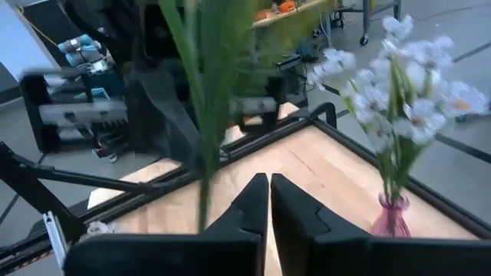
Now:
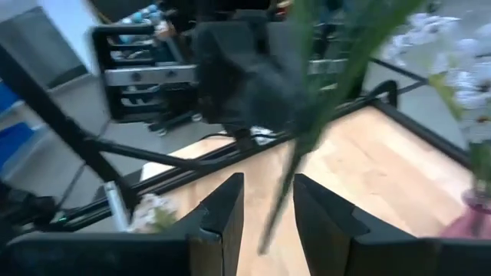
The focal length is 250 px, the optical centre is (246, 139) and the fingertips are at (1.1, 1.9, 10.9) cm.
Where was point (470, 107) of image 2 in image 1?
[367, 123]
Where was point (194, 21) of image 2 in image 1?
[130, 62]
